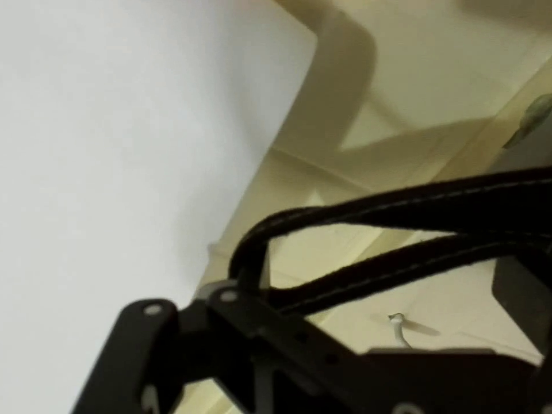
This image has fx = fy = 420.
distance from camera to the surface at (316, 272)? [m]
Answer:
Approximately 0.271 meters.
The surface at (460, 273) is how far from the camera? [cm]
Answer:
Roughly 24.1 centimeters from the viewpoint.
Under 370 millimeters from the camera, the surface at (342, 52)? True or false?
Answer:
true
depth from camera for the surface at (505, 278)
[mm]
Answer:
It's roughly 146 millimeters from the lens.
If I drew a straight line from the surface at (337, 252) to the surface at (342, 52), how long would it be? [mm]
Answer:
Straight line: 124 millimeters.
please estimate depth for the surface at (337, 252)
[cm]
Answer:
Its depth is about 25.8 centimeters.
